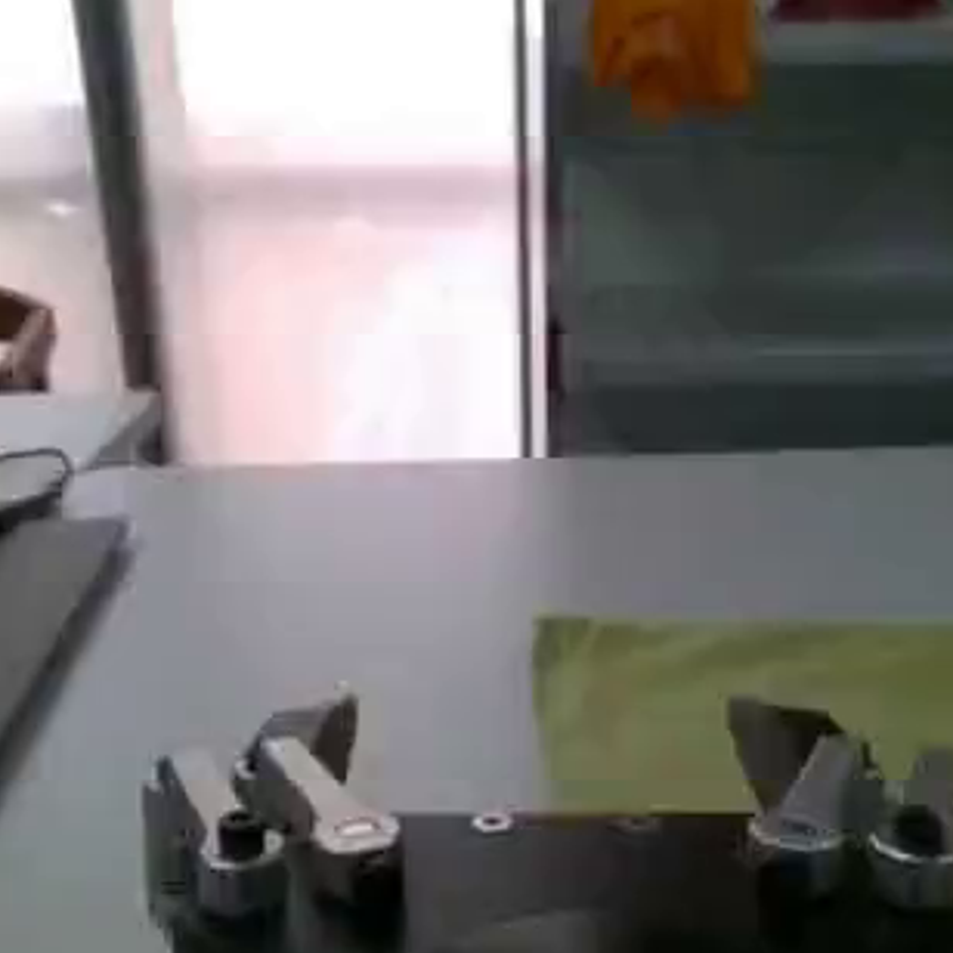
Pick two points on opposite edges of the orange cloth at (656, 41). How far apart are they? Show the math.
True size ≈ 17.8 cm
Opposite edges: (589, 41), (753, 41)
Apparent size = 753 − 589 = 164 px
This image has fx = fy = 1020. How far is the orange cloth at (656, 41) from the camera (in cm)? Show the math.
Distance from the camera = focal length × true size / apparent size = 1020 × 17.8 / 164 = 110.7 cm
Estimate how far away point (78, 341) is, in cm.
185.9
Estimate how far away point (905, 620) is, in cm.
47.1
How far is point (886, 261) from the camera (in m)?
1.57
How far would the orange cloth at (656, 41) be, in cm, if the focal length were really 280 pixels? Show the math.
Distance from the camera = focal length × true size / apparent size = 280 × 17.8 / 164 = 30.4 cm
